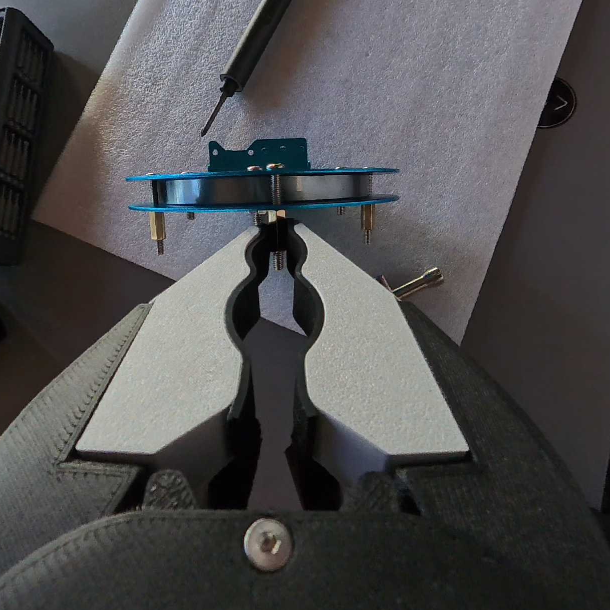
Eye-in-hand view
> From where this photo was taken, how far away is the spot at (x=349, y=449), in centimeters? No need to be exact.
7 centimetres
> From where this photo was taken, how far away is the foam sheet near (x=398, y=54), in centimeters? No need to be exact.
24 centimetres
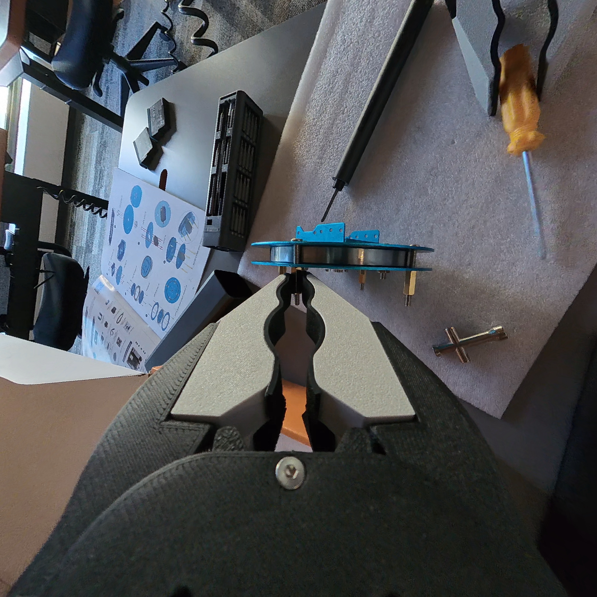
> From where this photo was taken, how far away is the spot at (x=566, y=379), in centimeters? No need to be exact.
16 centimetres
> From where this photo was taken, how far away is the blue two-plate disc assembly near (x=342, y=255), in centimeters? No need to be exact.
13 centimetres
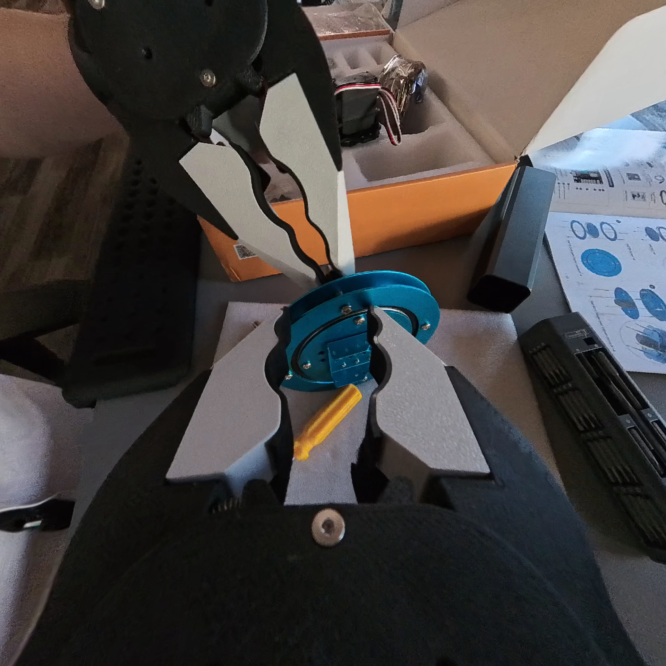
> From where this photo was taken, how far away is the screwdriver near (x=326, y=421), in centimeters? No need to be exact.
21 centimetres
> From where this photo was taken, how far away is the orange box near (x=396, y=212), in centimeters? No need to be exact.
26 centimetres
